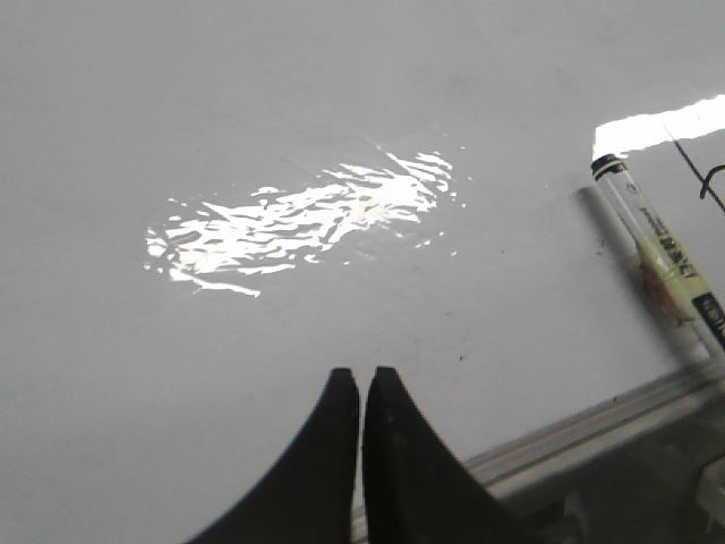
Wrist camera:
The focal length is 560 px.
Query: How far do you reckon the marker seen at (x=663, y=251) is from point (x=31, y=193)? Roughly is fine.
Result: 0.27 m
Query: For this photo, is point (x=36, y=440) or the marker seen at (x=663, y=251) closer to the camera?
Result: point (x=36, y=440)
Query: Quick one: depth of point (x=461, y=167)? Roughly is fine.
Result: 0.27 m
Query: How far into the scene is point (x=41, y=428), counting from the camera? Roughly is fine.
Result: 0.19 m
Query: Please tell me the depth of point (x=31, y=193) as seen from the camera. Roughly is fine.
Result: 0.21 m
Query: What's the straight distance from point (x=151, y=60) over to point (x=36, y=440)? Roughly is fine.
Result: 0.16 m
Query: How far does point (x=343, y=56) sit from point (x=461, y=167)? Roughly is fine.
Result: 0.08 m
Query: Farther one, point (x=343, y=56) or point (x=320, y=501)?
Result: point (x=343, y=56)
